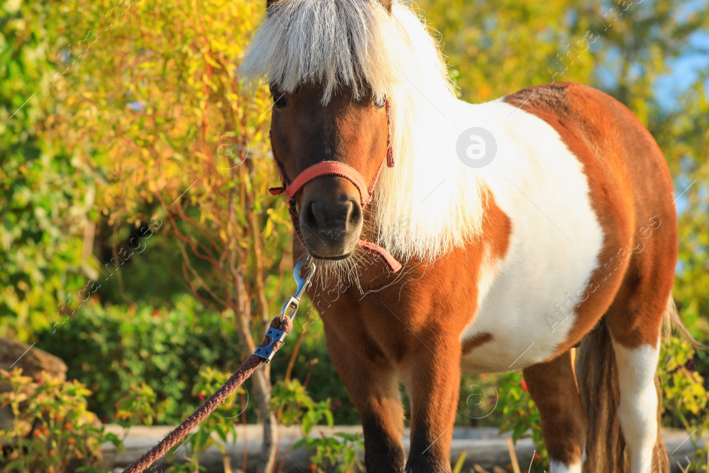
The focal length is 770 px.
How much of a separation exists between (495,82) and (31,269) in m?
7.11

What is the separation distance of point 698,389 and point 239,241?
102 inches

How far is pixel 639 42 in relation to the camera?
17.2 m

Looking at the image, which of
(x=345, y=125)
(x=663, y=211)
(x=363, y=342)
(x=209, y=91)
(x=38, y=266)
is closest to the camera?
(x=345, y=125)

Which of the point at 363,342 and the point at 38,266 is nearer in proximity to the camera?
the point at 363,342

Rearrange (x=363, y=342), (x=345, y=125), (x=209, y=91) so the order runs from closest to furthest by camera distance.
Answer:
1. (x=345, y=125)
2. (x=363, y=342)
3. (x=209, y=91)

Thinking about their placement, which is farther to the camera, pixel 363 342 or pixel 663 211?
pixel 663 211

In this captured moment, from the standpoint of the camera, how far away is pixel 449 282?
2.41 meters

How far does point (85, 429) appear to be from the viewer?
13.8 feet

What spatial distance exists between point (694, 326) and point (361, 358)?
4368 millimetres

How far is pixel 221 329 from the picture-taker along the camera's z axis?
21.1 ft

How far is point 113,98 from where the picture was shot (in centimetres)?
434

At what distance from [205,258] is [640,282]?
2.33 meters

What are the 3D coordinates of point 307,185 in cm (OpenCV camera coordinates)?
(-13, -13, 204)

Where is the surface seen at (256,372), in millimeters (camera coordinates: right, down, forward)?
(-552, 767, 4287)

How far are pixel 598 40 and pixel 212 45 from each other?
1509 cm

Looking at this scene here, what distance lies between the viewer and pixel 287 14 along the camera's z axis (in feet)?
7.33

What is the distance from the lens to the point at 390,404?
259 cm

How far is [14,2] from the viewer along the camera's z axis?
5.70 meters

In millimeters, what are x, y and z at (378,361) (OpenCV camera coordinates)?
(79, 419, 2555)

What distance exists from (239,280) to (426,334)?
212cm

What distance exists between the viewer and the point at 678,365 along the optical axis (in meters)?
4.16

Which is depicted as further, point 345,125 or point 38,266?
point 38,266
